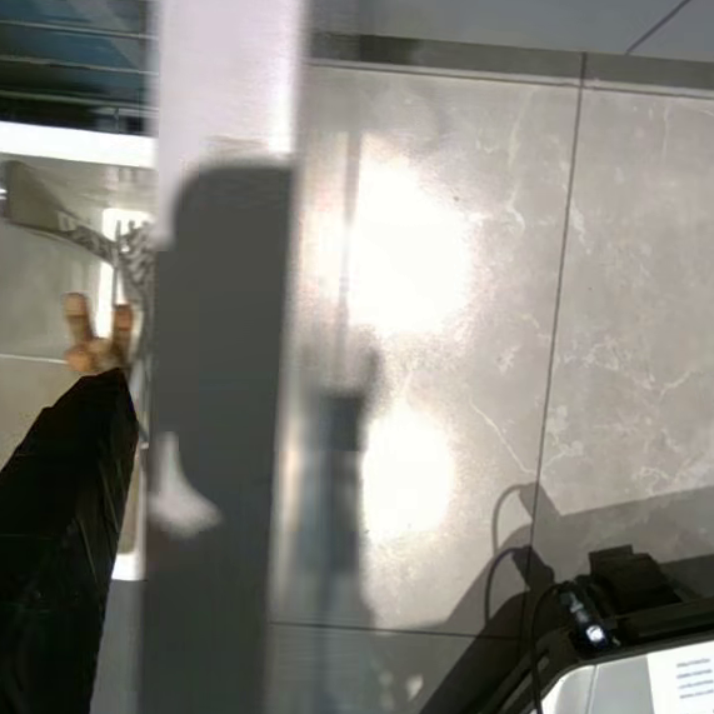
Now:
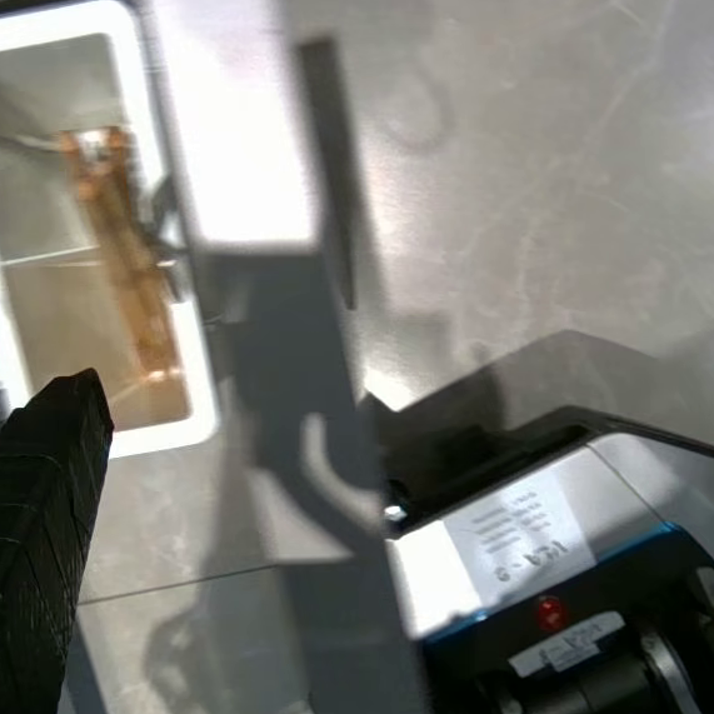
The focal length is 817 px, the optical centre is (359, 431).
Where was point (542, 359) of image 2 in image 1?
[711, 505]
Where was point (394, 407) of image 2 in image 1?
[562, 510]
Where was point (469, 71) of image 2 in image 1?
out of view
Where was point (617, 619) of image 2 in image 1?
out of view
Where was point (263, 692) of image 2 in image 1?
out of view
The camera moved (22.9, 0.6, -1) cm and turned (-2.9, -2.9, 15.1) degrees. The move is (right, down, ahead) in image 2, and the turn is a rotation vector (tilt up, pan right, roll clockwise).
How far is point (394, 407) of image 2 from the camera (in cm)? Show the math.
In image 1: (562, 510)
Lens distortion: small
Without the rotation = (562, 510) rotated by (2.9, 2.9, -15.1) degrees = (614, 408)
Parallax in x = 614 - 394 = 220 px
Pixels from centre = 614 - 359 = 255 px
Depth = (focal length · move right - pixels from centre · move ahead) / parallax = (817 · 22.9 - 255 · (-1)) / 220 = (18709.3 - (-255)) / 220 = 18964.3 / 220 = 86.2 cm
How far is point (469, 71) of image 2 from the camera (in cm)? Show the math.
In image 1: out of view, so can't triangulate
Depth ≈ 77.1 cm
